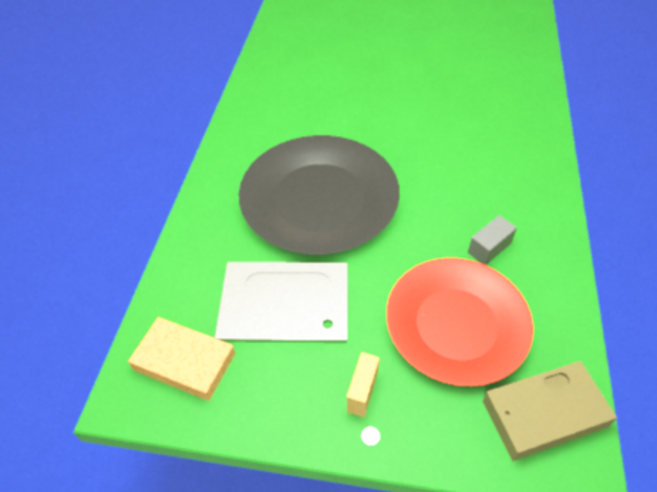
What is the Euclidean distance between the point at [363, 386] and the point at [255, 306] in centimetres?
17.3
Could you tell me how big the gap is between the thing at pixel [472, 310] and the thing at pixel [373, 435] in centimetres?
7.7
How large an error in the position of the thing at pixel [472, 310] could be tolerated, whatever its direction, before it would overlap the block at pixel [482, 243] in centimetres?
1.2
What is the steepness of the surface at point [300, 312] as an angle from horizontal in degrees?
0
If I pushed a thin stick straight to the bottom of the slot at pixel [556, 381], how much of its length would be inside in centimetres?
0.5
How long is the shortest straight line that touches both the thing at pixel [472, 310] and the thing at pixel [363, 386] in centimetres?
3.0
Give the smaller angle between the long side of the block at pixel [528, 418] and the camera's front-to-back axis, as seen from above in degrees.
74
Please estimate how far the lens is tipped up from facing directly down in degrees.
37
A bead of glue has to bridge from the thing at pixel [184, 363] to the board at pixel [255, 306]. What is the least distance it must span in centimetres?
0.5
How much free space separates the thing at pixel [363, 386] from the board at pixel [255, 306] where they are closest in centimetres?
3.5
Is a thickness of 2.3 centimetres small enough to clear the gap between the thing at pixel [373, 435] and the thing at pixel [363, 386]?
no
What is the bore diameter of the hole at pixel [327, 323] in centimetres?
1.4
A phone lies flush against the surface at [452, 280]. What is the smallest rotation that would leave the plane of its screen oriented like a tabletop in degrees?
25
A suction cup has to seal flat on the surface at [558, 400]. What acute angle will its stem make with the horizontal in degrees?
90
